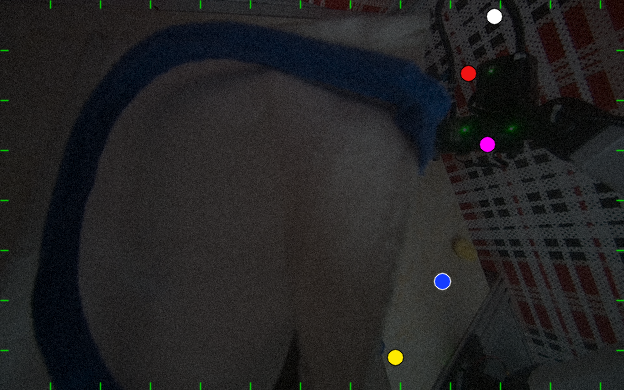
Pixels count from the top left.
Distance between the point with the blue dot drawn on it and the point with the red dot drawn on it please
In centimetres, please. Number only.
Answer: 47.1
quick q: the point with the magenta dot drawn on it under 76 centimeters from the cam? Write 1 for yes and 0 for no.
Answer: 1
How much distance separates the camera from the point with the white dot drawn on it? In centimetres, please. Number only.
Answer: 46.6
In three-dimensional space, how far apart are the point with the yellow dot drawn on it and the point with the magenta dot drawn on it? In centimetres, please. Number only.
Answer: 38.1
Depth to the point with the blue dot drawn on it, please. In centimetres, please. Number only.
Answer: 50.0
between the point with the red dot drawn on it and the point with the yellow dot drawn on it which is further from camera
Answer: point with the red dot drawn on it
